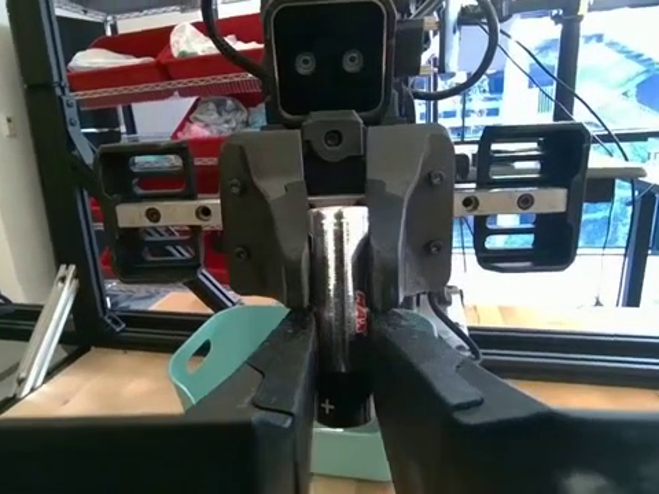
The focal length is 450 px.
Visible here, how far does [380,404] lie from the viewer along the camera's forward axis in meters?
0.09

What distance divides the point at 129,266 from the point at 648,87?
3.65 metres

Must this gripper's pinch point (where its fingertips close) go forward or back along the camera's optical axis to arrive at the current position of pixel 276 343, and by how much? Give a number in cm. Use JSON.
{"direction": "back", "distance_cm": 2.8}

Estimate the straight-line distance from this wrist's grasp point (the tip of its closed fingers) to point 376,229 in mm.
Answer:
25

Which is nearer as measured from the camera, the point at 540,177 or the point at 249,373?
the point at 249,373

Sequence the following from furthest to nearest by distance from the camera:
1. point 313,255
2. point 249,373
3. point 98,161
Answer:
point 98,161 → point 313,255 → point 249,373

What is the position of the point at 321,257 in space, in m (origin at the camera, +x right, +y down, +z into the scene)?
(-0.002, 0.002, 0.102)

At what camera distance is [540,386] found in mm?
431

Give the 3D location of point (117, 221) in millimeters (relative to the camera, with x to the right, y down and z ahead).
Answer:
(-84, -10, 171)

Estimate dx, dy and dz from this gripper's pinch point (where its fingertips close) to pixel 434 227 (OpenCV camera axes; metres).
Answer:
(0.033, -0.025, 0.048)

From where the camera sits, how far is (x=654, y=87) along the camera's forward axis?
2.96 m

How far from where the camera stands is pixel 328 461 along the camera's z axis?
0.32 metres

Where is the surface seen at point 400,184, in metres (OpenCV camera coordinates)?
(0.022, -0.020, 0.141)

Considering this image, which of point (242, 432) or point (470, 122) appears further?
point (470, 122)

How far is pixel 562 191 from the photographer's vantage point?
6.74 inches

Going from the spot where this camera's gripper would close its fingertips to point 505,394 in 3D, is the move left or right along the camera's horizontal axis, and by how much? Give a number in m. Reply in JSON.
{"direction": "right", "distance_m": 0.021}

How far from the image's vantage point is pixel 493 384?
0.222 feet

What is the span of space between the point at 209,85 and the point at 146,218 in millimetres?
2075

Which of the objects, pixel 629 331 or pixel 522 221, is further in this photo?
pixel 629 331

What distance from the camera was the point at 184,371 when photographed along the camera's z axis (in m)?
0.36

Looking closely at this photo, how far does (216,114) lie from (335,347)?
91.05 inches

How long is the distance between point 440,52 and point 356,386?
33.51 inches

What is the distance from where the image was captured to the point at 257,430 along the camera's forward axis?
37 mm

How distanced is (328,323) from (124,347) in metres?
0.50

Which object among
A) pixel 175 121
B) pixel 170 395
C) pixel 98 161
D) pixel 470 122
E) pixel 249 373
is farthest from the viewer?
pixel 470 122

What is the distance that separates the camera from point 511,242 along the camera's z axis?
0.19 meters

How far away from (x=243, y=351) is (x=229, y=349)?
1.7 centimetres
